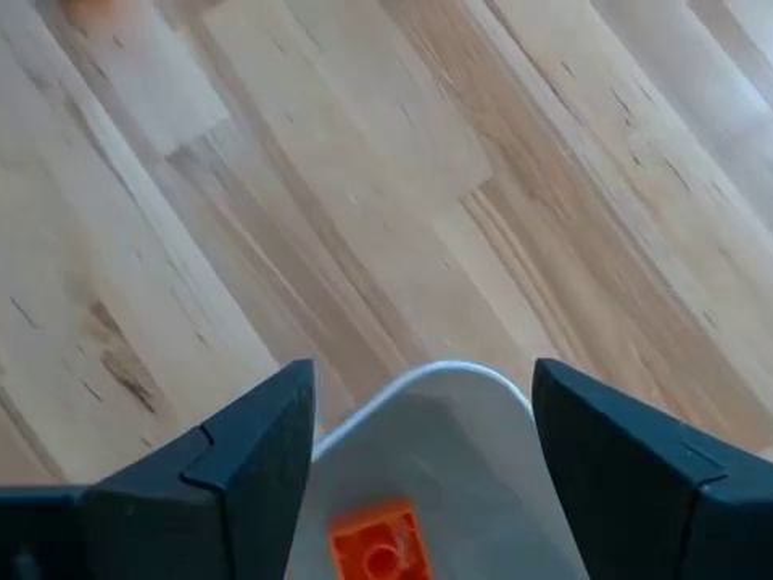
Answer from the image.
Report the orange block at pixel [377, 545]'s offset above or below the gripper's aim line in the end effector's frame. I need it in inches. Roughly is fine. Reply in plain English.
For the arm to point straight at the orange block at pixel [377, 545], its up/down shift in gripper coordinates is 4in down.

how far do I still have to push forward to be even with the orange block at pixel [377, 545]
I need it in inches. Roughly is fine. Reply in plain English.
Only counting the approach direction, the orange block at pixel [377, 545] is forward of the fingertip plane by 2in.

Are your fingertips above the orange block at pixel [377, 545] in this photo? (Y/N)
Y.

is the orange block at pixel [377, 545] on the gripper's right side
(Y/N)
N.

